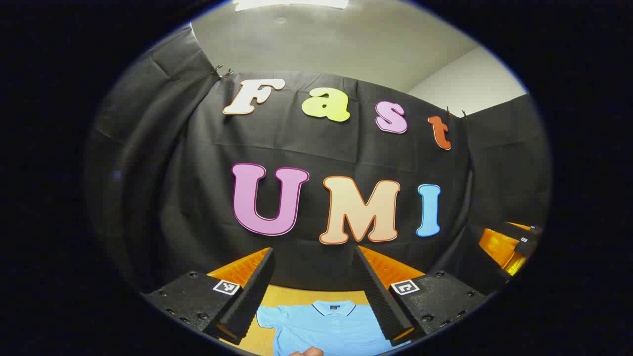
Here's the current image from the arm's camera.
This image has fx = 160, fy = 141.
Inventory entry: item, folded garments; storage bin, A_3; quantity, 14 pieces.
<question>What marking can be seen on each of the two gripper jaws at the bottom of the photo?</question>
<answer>Each gripper jaw bears a small square black-and-white marker.</answer>
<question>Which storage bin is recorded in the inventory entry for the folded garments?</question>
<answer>The recorded storage bin is A_3.</answer>
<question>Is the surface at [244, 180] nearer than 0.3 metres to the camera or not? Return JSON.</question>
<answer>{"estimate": false}</answer>
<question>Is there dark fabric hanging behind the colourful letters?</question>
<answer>Yes, there is.</answer>
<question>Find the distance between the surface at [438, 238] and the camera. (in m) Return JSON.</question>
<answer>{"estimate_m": 0.567}</answer>
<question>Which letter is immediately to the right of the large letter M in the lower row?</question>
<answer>The blue letter I is immediately to the right of the letter M.</answer>
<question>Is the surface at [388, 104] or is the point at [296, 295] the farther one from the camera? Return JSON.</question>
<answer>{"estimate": "surface at [388, 104]"}</answer>
